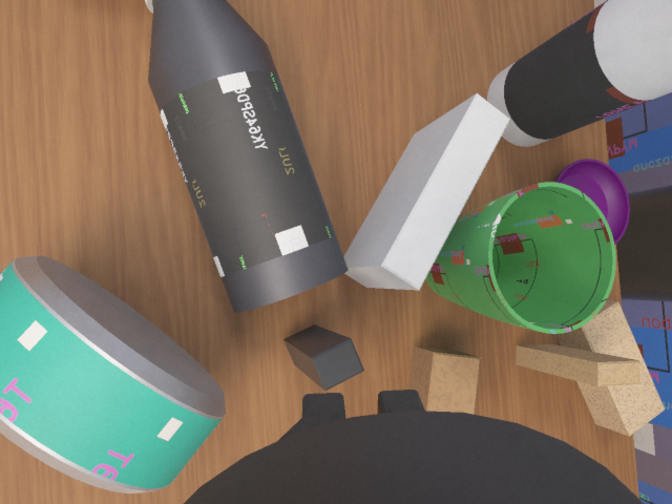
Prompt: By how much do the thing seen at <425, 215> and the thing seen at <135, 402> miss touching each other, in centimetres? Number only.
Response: 7

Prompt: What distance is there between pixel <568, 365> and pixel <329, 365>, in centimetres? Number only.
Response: 12

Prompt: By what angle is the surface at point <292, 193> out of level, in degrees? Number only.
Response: 20

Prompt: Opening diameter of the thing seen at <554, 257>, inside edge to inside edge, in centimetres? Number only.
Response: 5

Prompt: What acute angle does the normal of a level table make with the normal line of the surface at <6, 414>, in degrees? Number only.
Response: 14

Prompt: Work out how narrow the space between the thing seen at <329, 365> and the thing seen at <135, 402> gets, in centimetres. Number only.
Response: 3

